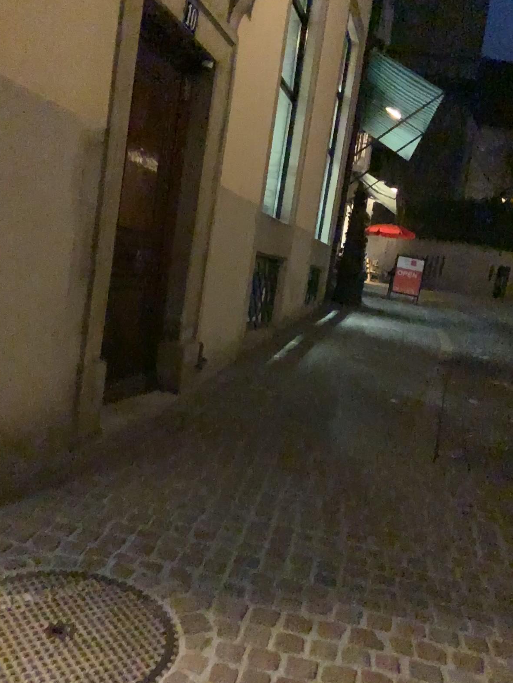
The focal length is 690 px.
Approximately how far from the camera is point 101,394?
418 cm

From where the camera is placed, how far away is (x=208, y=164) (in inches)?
193

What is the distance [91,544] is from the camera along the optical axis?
2.65 m

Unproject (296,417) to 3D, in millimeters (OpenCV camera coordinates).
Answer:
(269, 515, 4657)

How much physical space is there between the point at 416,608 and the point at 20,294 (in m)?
1.96

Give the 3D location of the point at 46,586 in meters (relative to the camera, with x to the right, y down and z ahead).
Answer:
(-0.71, 0.83, 2.33)

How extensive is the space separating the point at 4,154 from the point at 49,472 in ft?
4.67

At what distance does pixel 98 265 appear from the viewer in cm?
341

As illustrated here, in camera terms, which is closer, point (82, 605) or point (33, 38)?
point (82, 605)

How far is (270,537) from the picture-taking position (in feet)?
9.60

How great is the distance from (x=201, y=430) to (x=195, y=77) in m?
2.36

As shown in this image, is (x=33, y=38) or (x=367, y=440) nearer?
(x=33, y=38)

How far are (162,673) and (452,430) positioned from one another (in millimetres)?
3311

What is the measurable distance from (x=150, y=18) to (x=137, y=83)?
1.13 feet

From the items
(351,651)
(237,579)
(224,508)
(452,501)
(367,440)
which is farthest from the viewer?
(367,440)

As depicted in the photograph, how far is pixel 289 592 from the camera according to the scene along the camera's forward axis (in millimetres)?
2509

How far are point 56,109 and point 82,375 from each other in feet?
4.26

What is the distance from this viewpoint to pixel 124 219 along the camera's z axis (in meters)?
3.92

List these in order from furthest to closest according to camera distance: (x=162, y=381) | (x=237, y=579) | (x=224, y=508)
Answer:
1. (x=162, y=381)
2. (x=224, y=508)
3. (x=237, y=579)

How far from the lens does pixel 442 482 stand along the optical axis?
3.85 metres

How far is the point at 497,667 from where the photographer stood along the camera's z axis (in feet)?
7.22

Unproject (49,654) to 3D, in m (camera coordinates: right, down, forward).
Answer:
(-0.60, 0.90, 1.99)

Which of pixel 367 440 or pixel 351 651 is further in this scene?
pixel 367 440
